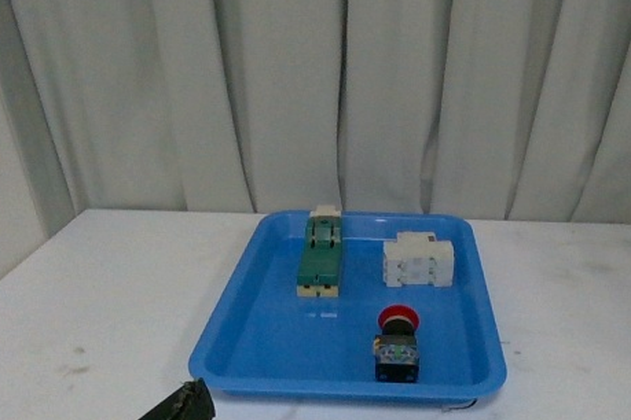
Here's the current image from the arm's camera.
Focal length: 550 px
Is the gap between the fingertips and the button smaller than 800 mm? Yes or no? Answer: yes
what's the side-to-side gap from the fingers to the blue tray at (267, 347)
(Unit: mm) Number only. Use signs: + is right. Answer: -110
How far should I advance the hand so its fingertips are level with the blue tray, in mm? Number only. Answer: 335
